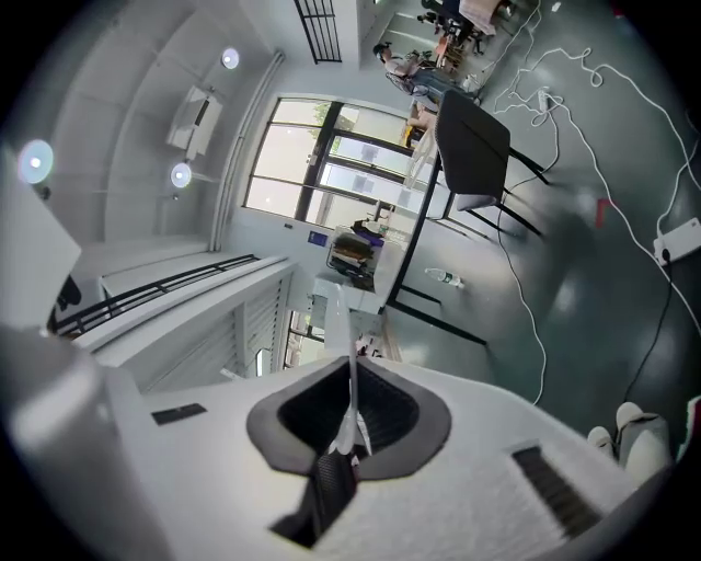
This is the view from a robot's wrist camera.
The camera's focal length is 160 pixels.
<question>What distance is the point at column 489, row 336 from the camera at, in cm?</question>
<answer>88.0 centimetres</answer>
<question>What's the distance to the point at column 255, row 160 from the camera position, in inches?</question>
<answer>159.3 inches</answer>
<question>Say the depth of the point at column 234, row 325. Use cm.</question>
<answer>261.5 centimetres</answer>
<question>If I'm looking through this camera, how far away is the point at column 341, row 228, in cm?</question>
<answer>400.3 centimetres</answer>
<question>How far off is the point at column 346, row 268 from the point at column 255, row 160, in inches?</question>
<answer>173.7 inches</answer>
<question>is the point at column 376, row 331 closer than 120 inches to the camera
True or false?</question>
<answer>false</answer>
